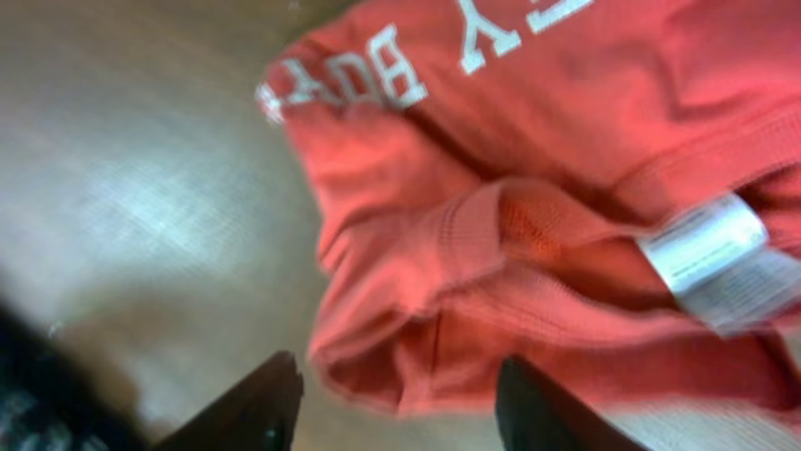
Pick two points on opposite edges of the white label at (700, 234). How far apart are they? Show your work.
Physical span: about 2.2 cm
Opposite edges: (687, 213), (722, 269)
Span in pixels = sqrt((722 - 687)^2 + (269 - 213)^2) = 66 px
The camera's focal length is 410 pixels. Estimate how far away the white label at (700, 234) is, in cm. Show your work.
Depth = focal length * physical span / span in pixels = 410 * 2.2 / 66 = 13.7 cm
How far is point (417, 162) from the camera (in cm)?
16.2
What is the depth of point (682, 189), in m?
0.140
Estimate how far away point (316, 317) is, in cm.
23.5
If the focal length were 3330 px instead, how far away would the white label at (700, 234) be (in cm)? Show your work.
Depth = focal length * physical span / span in pixels = 3330 * 2.2 / 66 = 111.0 cm
